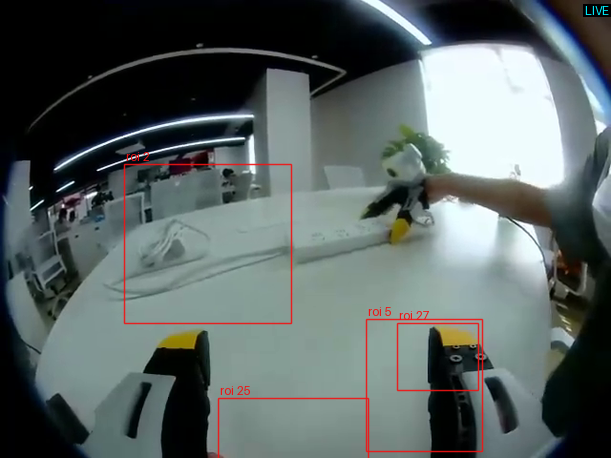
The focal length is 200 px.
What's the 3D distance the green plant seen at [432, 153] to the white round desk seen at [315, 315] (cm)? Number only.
89.5
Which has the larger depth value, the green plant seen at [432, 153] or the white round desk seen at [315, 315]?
green plant
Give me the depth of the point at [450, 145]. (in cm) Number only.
153.2
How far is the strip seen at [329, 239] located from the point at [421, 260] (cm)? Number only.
14.0
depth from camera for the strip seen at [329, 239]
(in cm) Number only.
30.1
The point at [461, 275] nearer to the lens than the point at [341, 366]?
no
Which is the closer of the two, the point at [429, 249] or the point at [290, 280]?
point at [290, 280]
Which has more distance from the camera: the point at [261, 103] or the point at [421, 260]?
point at [261, 103]
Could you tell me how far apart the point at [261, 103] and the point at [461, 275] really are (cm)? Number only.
324.7
